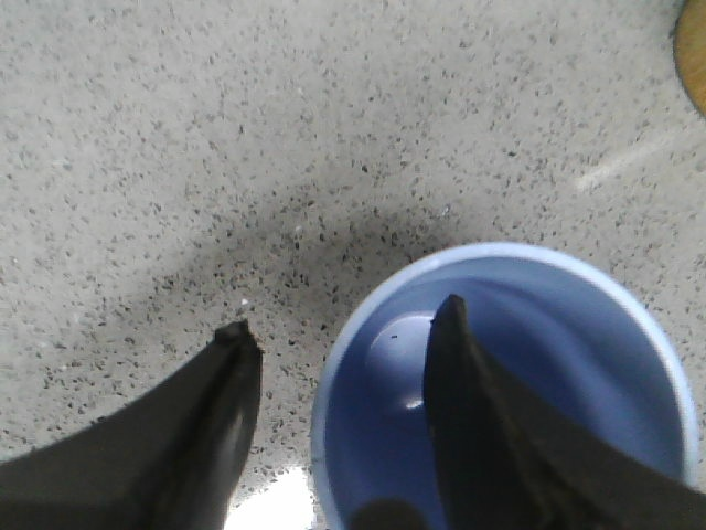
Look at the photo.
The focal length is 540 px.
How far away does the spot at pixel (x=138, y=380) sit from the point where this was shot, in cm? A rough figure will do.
Roughly 21 centimetres.
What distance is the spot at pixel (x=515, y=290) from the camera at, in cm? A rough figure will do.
About 14 centimetres.
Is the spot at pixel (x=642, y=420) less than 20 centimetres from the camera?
Yes.
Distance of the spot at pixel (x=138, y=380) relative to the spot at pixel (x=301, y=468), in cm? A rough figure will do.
About 7 centimetres.
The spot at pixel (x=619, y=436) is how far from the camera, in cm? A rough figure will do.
13 centimetres or so.
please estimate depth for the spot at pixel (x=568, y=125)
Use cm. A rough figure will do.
Close to 23 centimetres.
